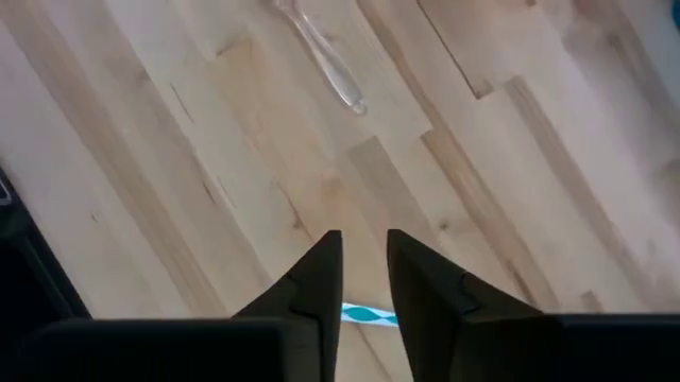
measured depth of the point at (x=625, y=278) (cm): 28
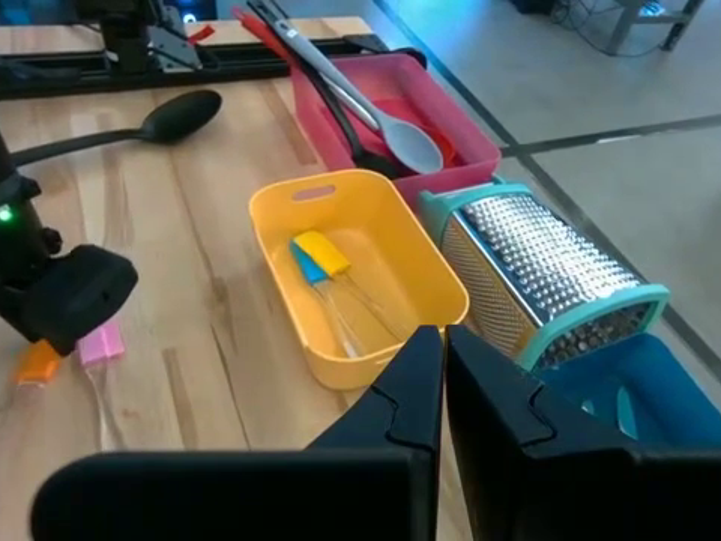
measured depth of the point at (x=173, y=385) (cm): 42
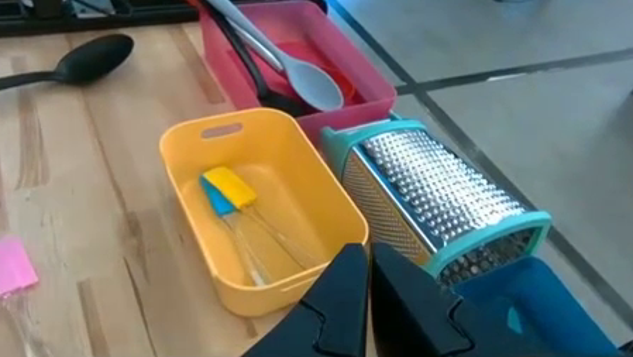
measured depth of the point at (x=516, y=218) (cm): 40
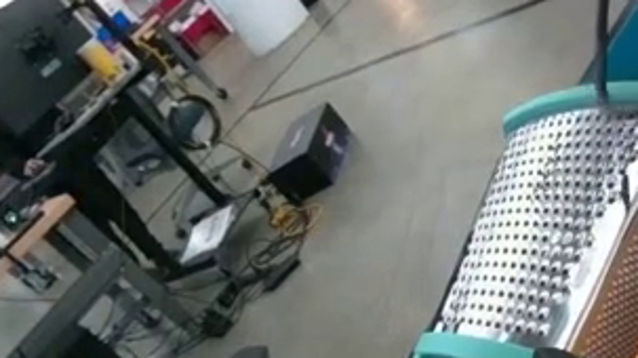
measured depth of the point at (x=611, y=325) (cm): 35
